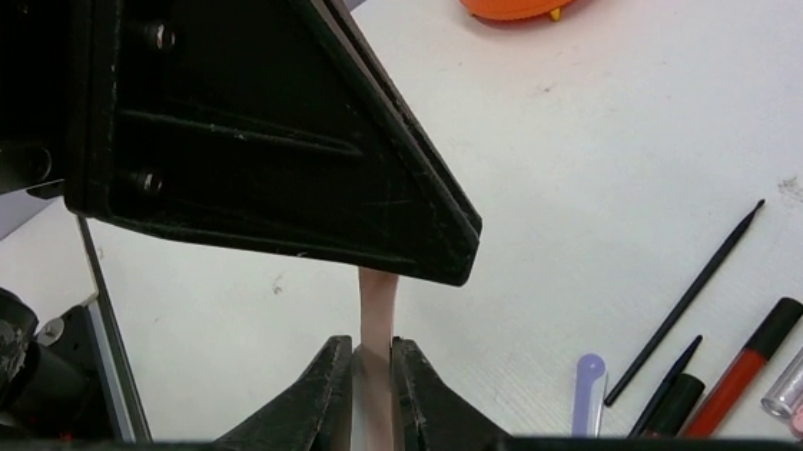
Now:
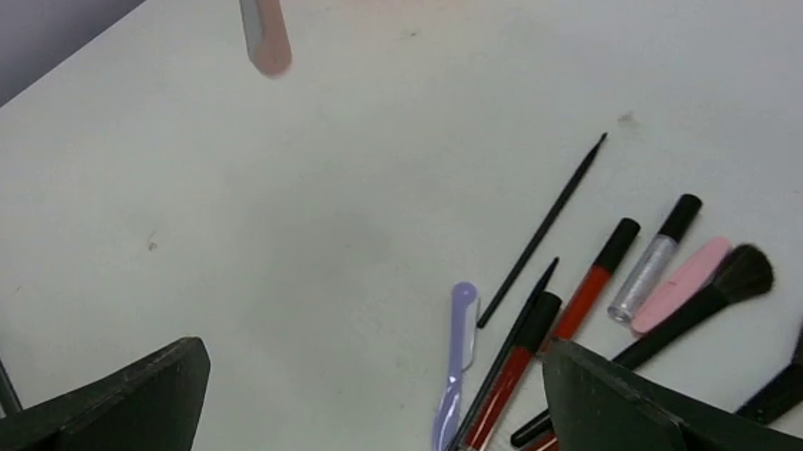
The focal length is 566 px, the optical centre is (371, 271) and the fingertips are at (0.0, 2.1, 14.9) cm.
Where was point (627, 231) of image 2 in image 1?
[788, 312]
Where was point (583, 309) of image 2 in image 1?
[730, 398]
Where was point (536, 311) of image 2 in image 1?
[673, 394]
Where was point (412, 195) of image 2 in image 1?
[539, 257]
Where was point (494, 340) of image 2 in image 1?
[623, 420]
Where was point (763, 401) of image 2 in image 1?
out of view
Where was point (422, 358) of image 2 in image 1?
[542, 431]
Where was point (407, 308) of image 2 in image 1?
[527, 376]
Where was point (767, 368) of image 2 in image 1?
out of view
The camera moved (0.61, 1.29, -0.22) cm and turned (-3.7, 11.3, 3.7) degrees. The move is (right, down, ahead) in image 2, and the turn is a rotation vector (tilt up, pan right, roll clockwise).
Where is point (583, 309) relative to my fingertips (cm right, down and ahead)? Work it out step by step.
Match in image 1: (730, 398)
Lens distortion: small
Without the rotation = (730, 398) rotated by (3.7, -11.3, -3.7) degrees = (592, 332)
Parallax in y = 332 - 309 = 23 px
Pixels from centre = 332 - 271 = 61 px
Depth = (focal length * move down - pixels from centre * move ahead) / parallax = (566 * 1.29 - 61 * (-0.22)) / 23 = (730.14 - (-13.42)) / 23 = 743.56 / 23 = 32.3 cm
Right of the camera = (x - centre x) * depth / focal length = (583 - 371) * 32.3 / 566 = 12.1 cm
Down from the camera = (y - centre y) * depth / focal length = (309 - 271) * 32.3 / 566 = 2.2 cm
From the fingertips = (right, down, depth) - fingertips = (12.1, 2.2, 32.3) - (0.0, 2.1, 14.9) = (12.1, 0.1, 17.4) cm
Between the fingers? no
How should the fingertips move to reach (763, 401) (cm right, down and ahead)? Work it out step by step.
Match in image 1: out of view, so can't triangulate
Depth ≈ 27.7 cm
Right of the camera ≈ 19.5 cm
Down from the camera ≈ 6.5 cm
From the fingertips = (right, down, depth) - fingertips = (19.5, 6.5, 27.7) - (0.0, 2.1, 14.9) = (19.5, 4.4, 12.8) cm
Between the fingers? no
